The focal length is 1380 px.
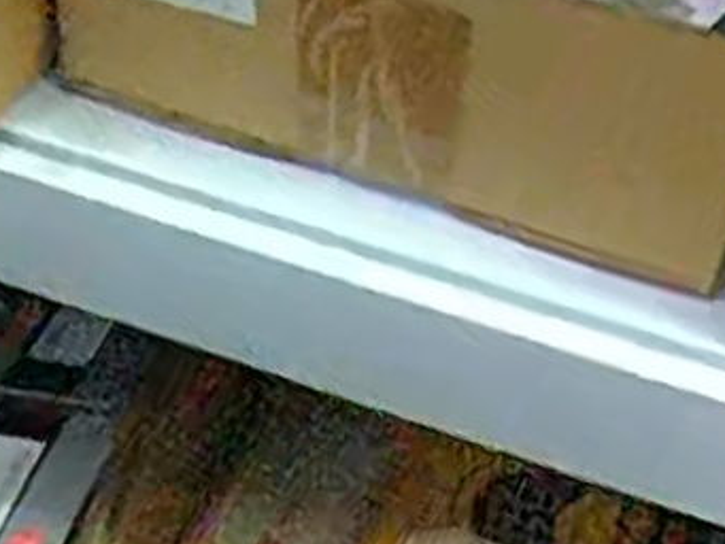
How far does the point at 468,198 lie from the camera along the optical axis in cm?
38.4

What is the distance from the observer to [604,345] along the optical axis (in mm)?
367

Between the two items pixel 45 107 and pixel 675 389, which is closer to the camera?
pixel 675 389

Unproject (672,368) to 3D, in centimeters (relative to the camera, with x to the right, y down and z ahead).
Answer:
(8.1, 2.5, 36.3)

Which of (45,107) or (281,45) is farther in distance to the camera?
(45,107)

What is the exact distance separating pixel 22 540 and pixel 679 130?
32.3 cm

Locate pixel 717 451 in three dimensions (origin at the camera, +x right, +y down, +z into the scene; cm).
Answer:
(9.5, 4.8, 37.1)

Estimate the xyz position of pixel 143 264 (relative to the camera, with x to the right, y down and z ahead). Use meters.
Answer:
(-0.063, -0.002, 0.398)

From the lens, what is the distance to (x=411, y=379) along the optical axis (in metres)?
0.390

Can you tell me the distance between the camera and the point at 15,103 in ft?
1.338

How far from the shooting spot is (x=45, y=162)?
0.398 metres

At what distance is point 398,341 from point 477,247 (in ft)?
0.115

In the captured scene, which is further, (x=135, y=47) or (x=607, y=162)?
(x=135, y=47)

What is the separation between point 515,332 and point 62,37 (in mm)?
160

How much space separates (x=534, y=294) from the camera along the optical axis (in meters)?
0.378

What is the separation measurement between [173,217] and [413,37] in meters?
0.087

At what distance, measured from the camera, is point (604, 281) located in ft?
1.249

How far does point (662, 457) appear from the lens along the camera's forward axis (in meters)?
0.378

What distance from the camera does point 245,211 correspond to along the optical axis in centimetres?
38.8

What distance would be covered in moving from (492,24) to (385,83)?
0.038 m

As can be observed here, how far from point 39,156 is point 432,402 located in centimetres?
13.4
